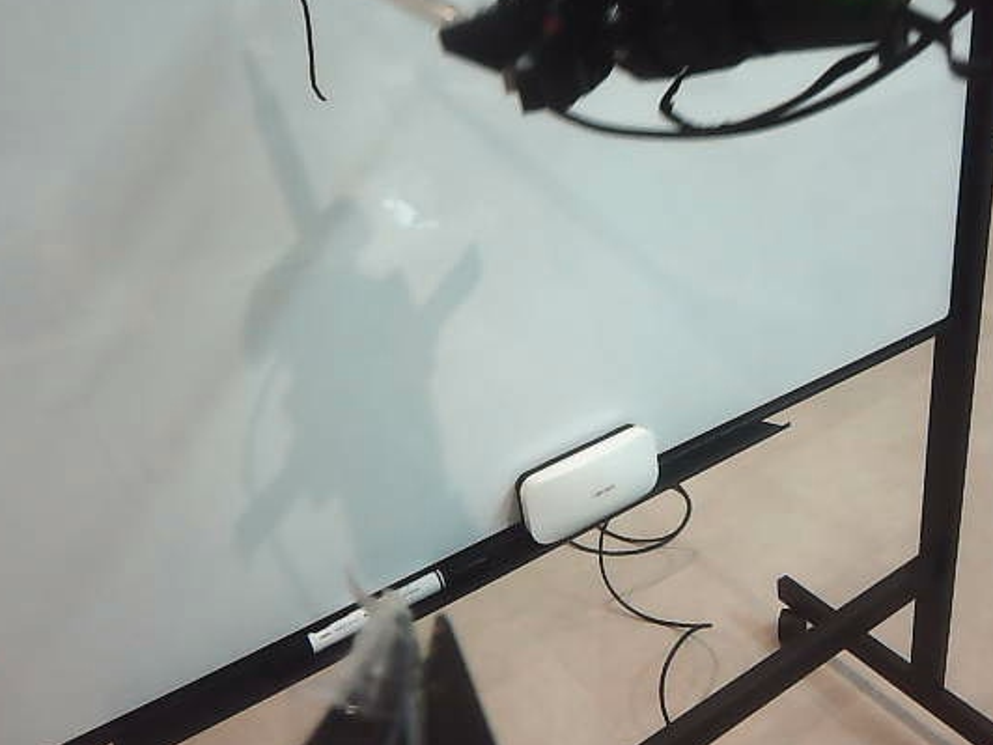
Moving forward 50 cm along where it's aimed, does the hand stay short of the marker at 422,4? No
